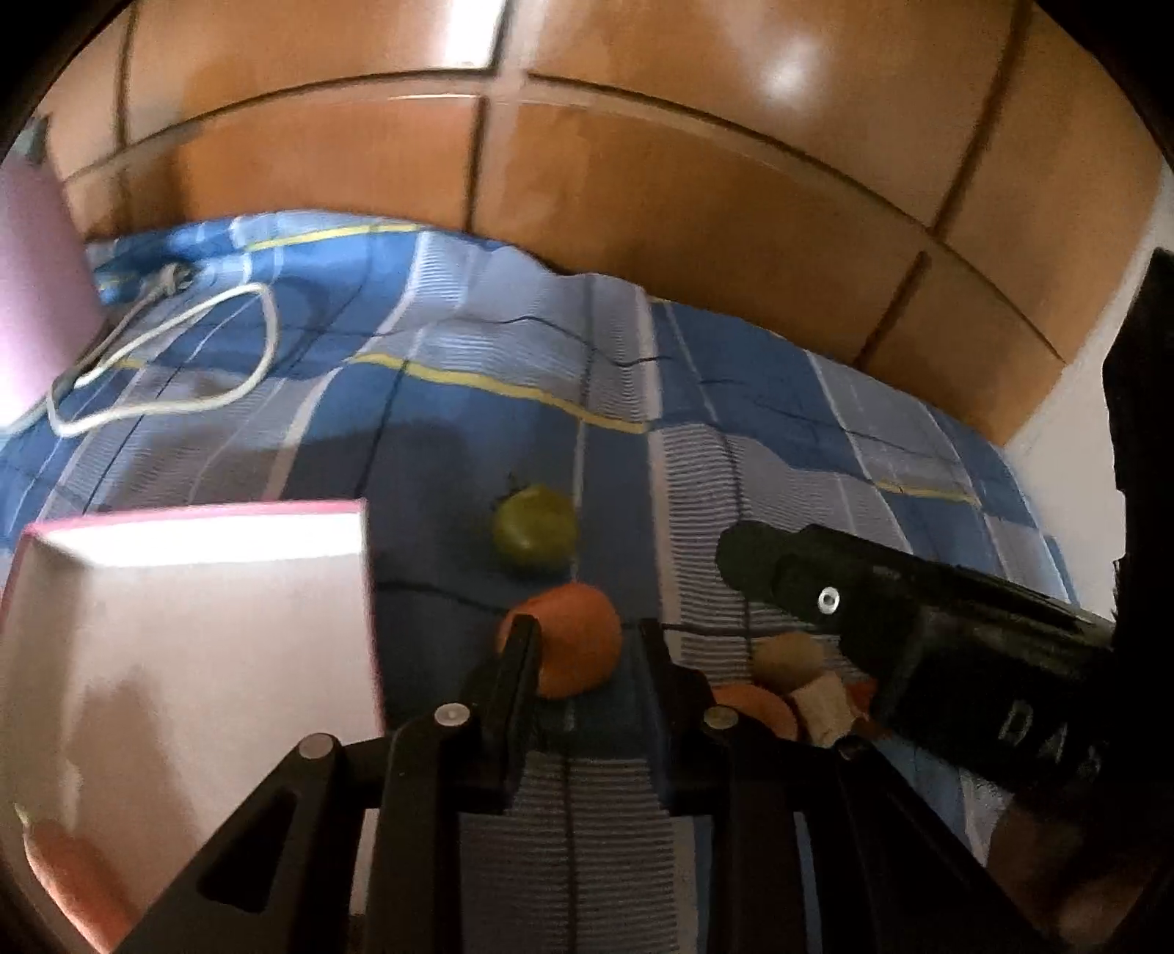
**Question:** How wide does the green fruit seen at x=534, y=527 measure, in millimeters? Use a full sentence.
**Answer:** To fit around the green fruit seen at x=534, y=527, the fingers should spread 32 mm.

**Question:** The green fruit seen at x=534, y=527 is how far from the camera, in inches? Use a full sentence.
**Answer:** The z-distance from the camera to the green fruit seen at x=534, y=527 is 6.2 in.

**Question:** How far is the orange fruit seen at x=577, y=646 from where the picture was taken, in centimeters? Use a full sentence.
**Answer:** The range from the camera to the orange fruit seen at x=577, y=646 is 13.7 cm.

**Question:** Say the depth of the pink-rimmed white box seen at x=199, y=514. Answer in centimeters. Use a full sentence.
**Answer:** From the lens, the pink-rimmed white box seen at x=199, y=514 is about 11.7 cm away.

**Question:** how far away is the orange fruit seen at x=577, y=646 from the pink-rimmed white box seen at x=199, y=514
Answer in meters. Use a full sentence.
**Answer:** A string stretched from the pink-rimmed white box seen at x=199, y=514 to the orange fruit seen at x=577, y=646 would measure 0.142 m.

